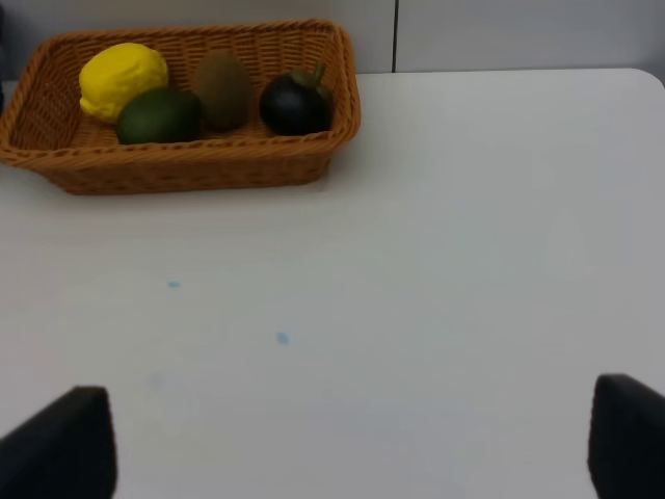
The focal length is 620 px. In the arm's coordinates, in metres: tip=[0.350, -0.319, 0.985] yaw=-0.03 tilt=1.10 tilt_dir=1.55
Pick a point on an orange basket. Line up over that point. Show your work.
Orange basket: at (187, 172)
Going straight down, the gripper lands: below the picture
Gap right in the picture ≈ -0.127 m
Gap up in the picture ≈ 0.346 m
Picture right, in the arm's axes = (cos(yaw), sin(yaw)) = (cos(-0.03), sin(-0.03)) = (1.000, -0.030)
Picture up, in the arm's axes = (-sin(yaw), cos(yaw)) = (0.030, 1.000)
Move = gap right · picture right + gap up · picture up = -0.127 · (1.000, -0.030) + 0.346 · (0.030, 1.000) = (-0.117, 0.350) m
Goal = tip + move = (0.350, -0.319) + (-0.117, 0.350) = (0.233, 0.031) m
Distance to move = √((-0.117)² + 0.350²) = 0.369 m
Lined up to begin with (within 0.02 m)? 0.369 ≥ 0.02, so no
